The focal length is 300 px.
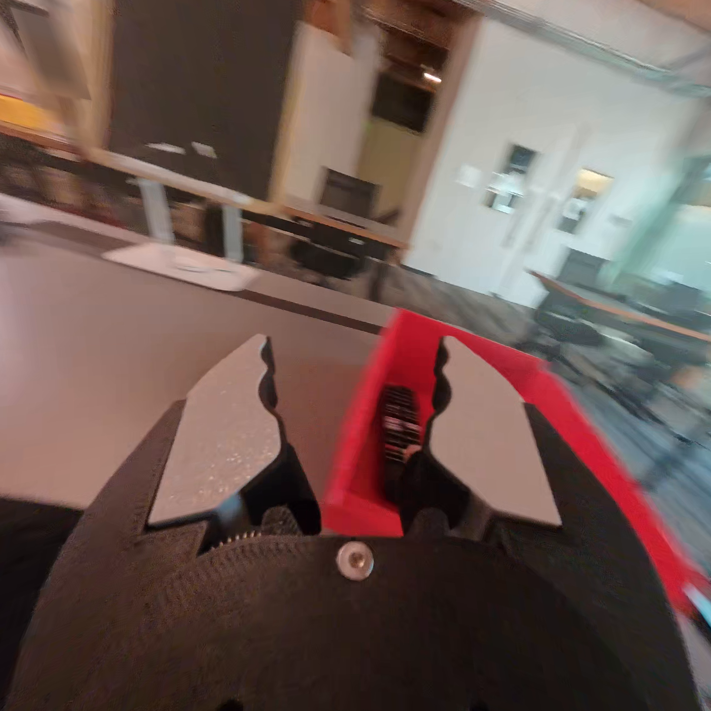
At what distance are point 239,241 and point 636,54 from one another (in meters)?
5.563

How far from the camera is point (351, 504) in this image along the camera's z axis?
0.200 metres

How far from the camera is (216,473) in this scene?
0.068 m

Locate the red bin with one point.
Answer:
(388, 361)

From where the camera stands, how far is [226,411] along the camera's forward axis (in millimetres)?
85

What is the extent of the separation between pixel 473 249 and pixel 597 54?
2313 mm

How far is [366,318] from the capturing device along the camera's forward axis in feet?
2.108

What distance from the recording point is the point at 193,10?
0.446 m

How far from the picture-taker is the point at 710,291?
388.4cm

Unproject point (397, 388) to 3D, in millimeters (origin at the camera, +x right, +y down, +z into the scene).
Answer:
(55, 43, 396)

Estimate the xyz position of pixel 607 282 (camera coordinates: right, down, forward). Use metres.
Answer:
(3.896, -1.131, 4.611)

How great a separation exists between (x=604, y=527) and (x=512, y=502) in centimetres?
1.7

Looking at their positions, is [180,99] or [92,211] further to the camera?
[92,211]

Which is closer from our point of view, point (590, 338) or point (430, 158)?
point (590, 338)

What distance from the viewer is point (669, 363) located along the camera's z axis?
2.402 metres

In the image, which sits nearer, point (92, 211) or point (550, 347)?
point (92, 211)

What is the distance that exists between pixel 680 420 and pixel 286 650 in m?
3.832

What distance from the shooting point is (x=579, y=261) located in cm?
257.5
